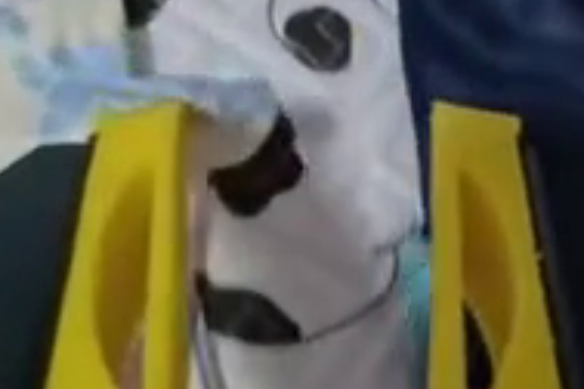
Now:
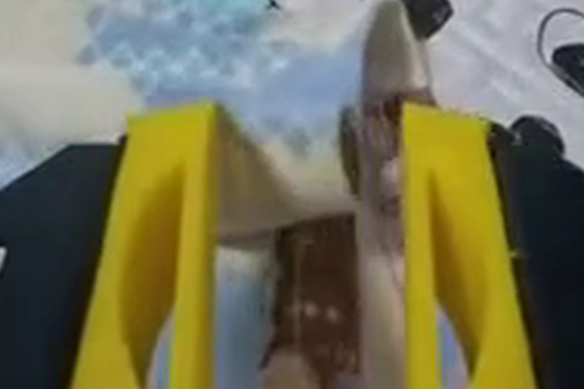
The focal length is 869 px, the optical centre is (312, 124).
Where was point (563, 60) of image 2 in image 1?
[297, 29]
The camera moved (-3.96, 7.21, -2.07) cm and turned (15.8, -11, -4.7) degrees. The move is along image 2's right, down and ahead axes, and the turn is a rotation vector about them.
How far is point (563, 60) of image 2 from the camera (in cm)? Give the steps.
In image 1: (297, 29)
Lens distortion: too large to triangulate
Estimated depth: about 30.0 cm
